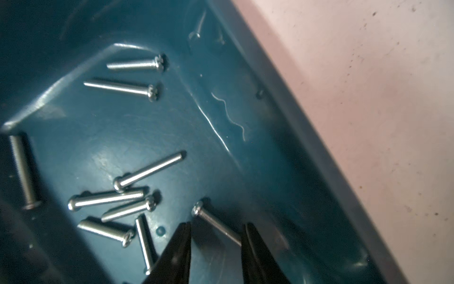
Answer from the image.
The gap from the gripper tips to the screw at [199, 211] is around 0.018 metres.
